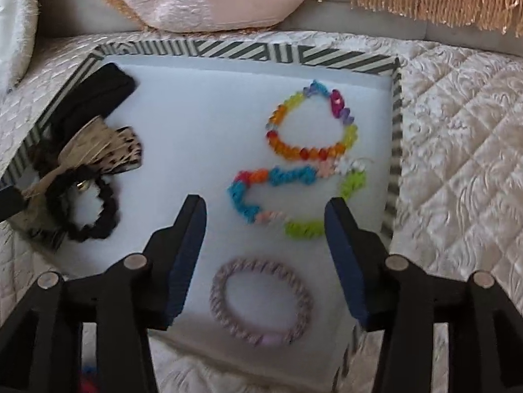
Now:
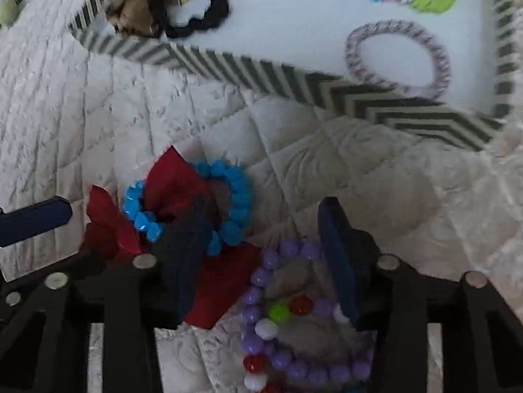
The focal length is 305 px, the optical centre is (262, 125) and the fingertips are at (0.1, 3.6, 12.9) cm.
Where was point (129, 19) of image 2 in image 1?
[35, 215]
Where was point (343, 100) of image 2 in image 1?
[193, 349]
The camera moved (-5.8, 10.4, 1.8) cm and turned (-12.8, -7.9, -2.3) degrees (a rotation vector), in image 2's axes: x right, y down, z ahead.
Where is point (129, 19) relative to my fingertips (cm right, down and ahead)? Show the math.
Match in image 1: (35, 215)
Lens distortion: too large to triangulate
Estimated depth ≈ 20.5 cm
Right of the camera ≈ -10.1 cm
Down from the camera ≈ -8.0 cm
Offset = (right, down, depth) - fingertips = (-10.1, -8.0, 20.5) - (0.1, 3.6, 12.9) = (-10.2, -11.6, 7.6) cm
Is that point where the fingertips would close? no
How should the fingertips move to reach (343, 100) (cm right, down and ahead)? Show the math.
Match in image 1: (193, 349)
Lens distortion: too large to triangulate
Estimated depth ≈ 14.1 cm
Right of the camera = (x - centre x) × depth / focal length = (343 - 262) × 14.1 / 305 = 3.7 cm
Down from the camera = (y - centre y) × depth / focal length = (100 - 125) × 14.1 / 305 = -1.2 cm
Offset = (right, down, depth) - fingertips = (3.7, -1.2, 14.1) - (0.1, 3.6, 12.9) = (3.6, -4.8, 1.2) cm
Is that point where the fingertips would close? no
